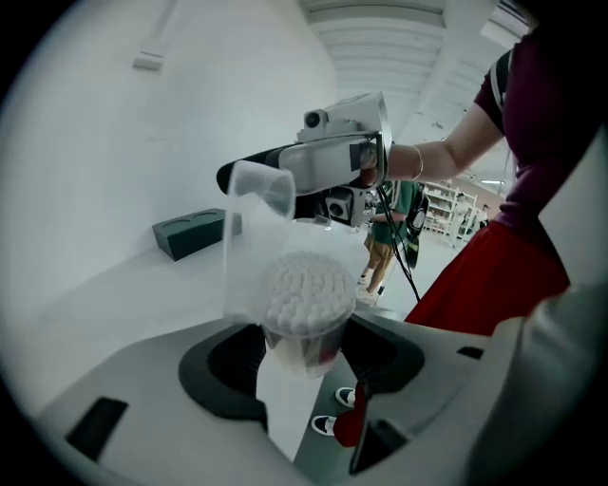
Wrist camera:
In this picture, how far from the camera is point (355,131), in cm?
About 11.0 cm from the camera.
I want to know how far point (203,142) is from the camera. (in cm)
Its depth is about 37.6 cm.
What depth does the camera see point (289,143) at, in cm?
About 84.0 cm from the camera.
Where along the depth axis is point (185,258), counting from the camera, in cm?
Its depth is about 30.2 cm.
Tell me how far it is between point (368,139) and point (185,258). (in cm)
Estimated: 42.6 cm.
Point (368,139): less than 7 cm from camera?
no
